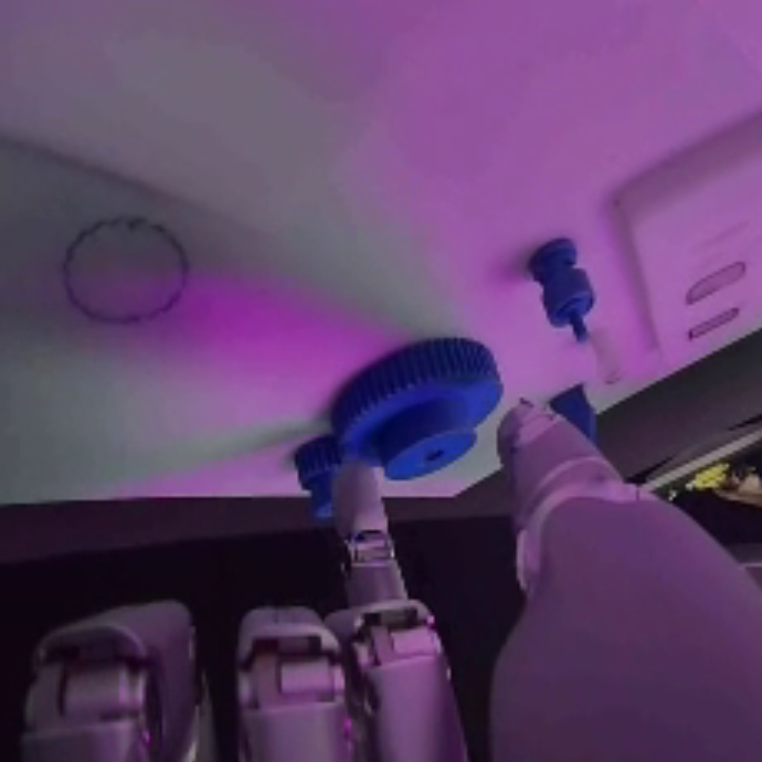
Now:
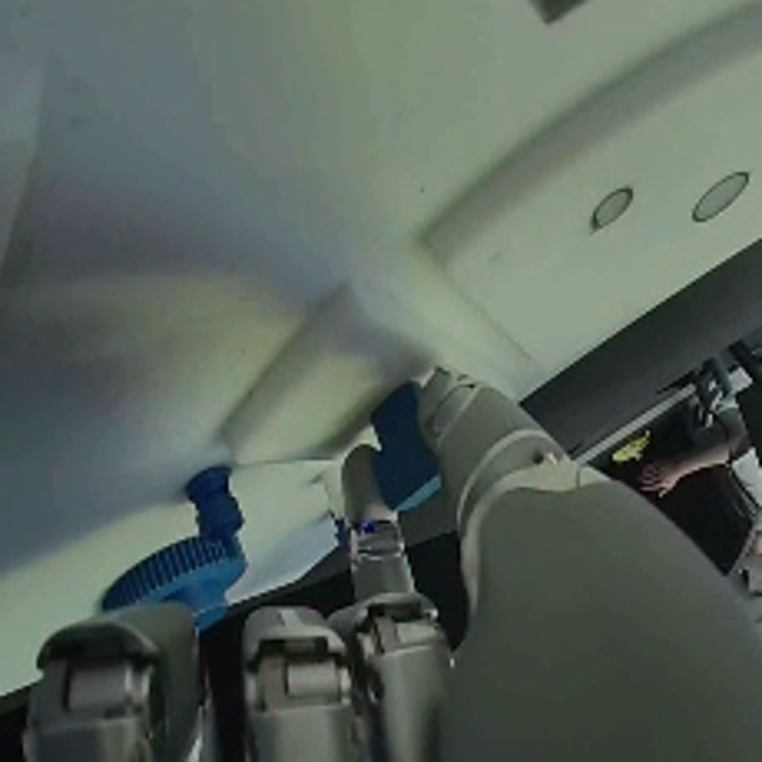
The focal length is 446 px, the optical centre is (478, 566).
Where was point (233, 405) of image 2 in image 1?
[651, 166]
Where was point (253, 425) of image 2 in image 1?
[665, 194]
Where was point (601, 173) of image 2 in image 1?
out of view
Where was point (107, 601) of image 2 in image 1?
[346, 388]
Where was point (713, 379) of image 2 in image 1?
out of view
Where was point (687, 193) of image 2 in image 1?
out of view
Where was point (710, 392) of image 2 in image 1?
out of view
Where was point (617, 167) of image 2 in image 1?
out of view
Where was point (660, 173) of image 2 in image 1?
out of view
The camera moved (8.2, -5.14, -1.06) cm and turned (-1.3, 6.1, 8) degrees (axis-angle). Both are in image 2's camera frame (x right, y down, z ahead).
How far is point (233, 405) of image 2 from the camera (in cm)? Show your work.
Match in image 1: (651, 166)
Lens distortion: too large to triangulate
Depth by eye ≈ 9.9 cm
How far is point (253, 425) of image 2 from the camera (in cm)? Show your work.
Match in image 1: (665, 194)
Lens distortion: too large to triangulate
Depth by eye ≈ 10.2 cm
